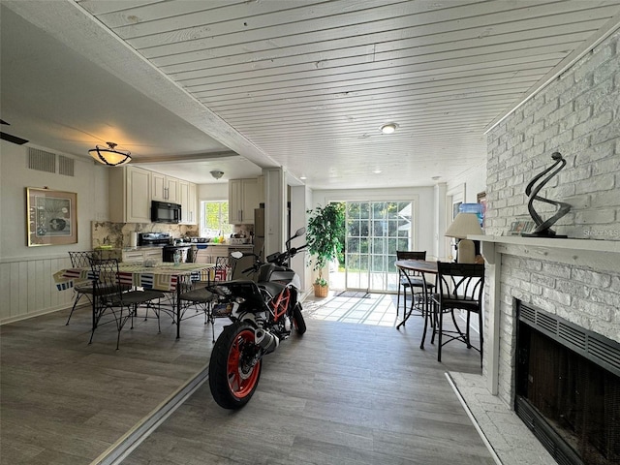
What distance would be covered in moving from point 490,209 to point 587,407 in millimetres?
1387

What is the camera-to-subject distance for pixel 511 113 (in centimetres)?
186

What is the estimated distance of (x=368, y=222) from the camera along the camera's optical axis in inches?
211

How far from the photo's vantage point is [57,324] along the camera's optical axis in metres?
3.24

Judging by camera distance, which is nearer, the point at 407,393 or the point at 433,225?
the point at 407,393

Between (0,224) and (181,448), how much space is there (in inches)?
155

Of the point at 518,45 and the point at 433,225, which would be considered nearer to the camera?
the point at 518,45

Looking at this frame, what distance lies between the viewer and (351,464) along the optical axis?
1340 millimetres

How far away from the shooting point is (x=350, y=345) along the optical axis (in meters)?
2.73

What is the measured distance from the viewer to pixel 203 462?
134cm

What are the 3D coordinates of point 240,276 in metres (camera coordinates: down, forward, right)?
(0.91, 5.13, -1.43)

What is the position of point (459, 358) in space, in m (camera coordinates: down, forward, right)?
(1.25, 2.46, 1.48)

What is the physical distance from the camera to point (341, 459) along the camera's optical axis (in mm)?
1372

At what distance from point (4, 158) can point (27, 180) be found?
0.34m

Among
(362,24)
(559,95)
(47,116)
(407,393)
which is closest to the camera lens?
(362,24)

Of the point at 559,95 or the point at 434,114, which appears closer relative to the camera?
the point at 559,95

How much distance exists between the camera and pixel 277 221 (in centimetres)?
352

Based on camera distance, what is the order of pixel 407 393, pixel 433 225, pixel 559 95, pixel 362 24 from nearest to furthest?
pixel 362 24, pixel 559 95, pixel 407 393, pixel 433 225

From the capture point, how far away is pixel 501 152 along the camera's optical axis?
1968 mm

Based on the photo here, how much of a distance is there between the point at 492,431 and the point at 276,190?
3.16 m

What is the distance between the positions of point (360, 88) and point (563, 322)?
1757 millimetres

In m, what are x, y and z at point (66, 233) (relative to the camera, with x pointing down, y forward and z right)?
(0.02, 3.88, -3.80)

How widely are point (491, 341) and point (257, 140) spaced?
2.74 meters
